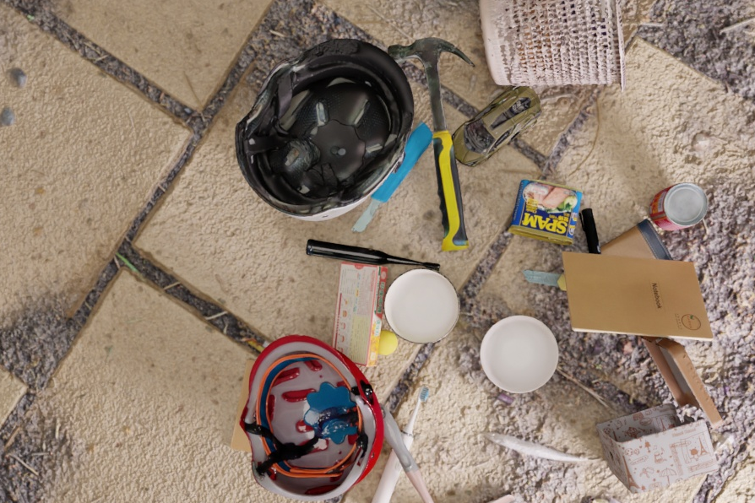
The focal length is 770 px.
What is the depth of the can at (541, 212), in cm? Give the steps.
Edge pixels: (515, 204), (577, 219)
Physical span across the view ~ 9.9 cm
Span in the image = sqrt((577 - 515)**2 + (219 - 204)**2) = 64 px
Depth = focal length * physical span / span in the image = 770 * 9.9 / 64 = 119.1 cm
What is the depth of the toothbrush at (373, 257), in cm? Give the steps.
Edge pixels: (305, 246), (439, 267)
Physical span across the view ~ 21.5 cm
Span in the image = sqrt((439 - 305)**2 + (267 - 246)**2) = 136 px
Depth = focal length * physical span / span in the image = 770 * 21.5 / 136 = 121.7 cm
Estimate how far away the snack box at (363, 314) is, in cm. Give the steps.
Edge pixels: (365, 264), (354, 362)
Physical span across the view ~ 15.5 cm
Span in the image = sqrt((365 - 354)**2 + (362 - 264)**2) = 99 px
Depth = focal length * physical span / span in the image = 770 * 15.5 / 99 = 120.6 cm
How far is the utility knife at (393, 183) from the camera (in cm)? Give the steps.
Edge pixels: (428, 127), (354, 231)
Physical span across the view ~ 20.1 cm
Span in the image = sqrt((428 - 354)**2 + (231 - 127)**2) = 128 px
Depth = focal length * physical span / span in the image = 770 * 20.1 / 128 = 120.9 cm
